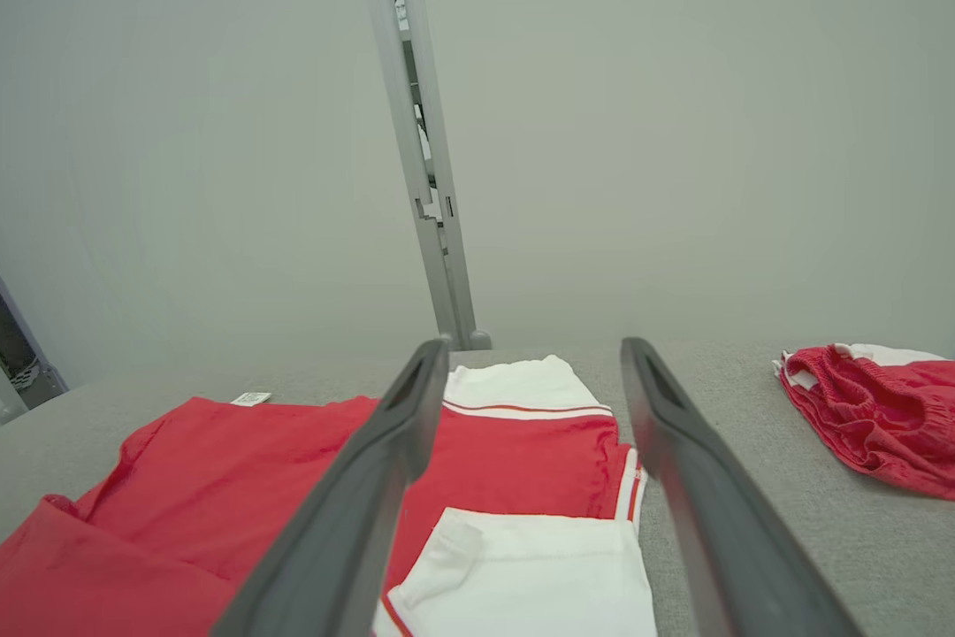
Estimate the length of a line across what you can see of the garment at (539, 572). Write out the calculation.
Actual span ≈ 12.6 cm
Edge pixels: (409, 572), (645, 572)
Span in pixels = 645 − 409 = 236 px
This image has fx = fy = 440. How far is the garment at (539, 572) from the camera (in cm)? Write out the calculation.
Depth = focal length × actual span ÷ span in pixels = 440 × 12.6 ÷ 236 = 23.5 cm
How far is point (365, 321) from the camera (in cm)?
87.5
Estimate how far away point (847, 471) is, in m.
0.286
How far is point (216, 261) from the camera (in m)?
0.851
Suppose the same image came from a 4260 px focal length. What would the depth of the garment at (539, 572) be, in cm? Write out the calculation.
Depth = focal length × actual span ÷ span in pixels = 4260 × 12.6 ÷ 236 = 227.4 cm
